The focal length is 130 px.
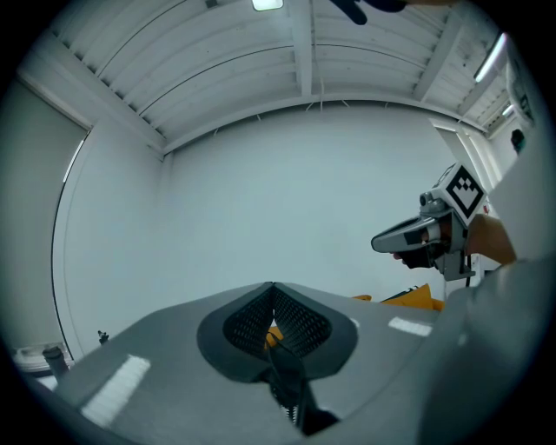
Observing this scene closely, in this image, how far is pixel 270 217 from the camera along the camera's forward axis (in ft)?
3.545

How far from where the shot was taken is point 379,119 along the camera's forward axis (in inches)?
44.55

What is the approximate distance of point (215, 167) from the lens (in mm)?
1287

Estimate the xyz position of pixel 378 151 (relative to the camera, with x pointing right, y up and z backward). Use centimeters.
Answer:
(104.9, 72.0, -105.9)

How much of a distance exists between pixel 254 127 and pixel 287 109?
1.597 feet

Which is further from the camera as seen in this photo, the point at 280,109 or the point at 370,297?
the point at 280,109

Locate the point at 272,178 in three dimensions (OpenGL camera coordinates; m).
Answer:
(-0.039, 0.387, -1.153)

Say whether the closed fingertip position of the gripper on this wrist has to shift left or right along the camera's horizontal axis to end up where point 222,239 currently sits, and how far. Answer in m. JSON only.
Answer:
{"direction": "left", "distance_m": 0.482}

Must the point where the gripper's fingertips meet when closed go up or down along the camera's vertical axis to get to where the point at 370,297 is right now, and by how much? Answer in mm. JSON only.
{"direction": "down", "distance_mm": 471}

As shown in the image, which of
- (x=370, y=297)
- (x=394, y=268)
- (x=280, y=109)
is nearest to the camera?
(x=370, y=297)

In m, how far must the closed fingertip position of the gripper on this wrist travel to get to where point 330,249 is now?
0.953

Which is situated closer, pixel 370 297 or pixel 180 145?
pixel 370 297

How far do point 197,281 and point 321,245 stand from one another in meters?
1.139

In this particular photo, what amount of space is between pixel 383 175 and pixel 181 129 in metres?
2.423

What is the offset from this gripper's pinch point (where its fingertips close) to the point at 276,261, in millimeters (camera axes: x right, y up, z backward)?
(-8, -260, -889)

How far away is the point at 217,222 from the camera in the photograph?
114.5 centimetres

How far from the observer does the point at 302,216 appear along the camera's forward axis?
104.2cm

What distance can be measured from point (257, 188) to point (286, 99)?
106.1cm

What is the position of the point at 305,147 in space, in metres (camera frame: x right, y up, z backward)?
(0.282, 0.729, -1.175)

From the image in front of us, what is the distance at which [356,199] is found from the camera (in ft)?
3.293

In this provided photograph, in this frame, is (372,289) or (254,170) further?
(254,170)

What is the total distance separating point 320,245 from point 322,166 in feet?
2.320

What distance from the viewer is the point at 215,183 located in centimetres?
123.9

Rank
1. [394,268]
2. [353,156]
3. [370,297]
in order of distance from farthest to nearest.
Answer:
[353,156] > [394,268] > [370,297]

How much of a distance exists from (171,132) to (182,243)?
5.015 feet

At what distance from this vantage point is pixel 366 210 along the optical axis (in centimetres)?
97.2

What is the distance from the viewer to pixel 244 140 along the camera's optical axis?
1304 mm
